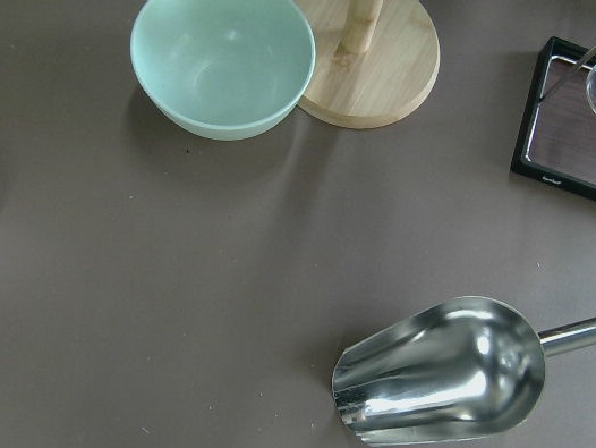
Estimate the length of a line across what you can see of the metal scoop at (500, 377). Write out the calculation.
Actual span: about 9.2 cm
Edge pixels: (494, 299), (505, 430)
Span in pixels = sqrt((505 - 494)^2 + (430 - 299)^2) = 131 px
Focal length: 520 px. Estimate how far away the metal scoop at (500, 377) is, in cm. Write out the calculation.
Distance from the camera = focal length * actual span / span in pixels = 520 * 9.2 / 131 = 36.5 cm
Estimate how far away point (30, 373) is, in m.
0.37
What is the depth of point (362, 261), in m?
0.42
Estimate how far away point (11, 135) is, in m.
0.41
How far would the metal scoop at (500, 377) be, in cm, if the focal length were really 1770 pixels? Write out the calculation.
Distance from the camera = focal length * actual span / span in pixels = 1770 * 9.2 / 131 = 124.3 cm
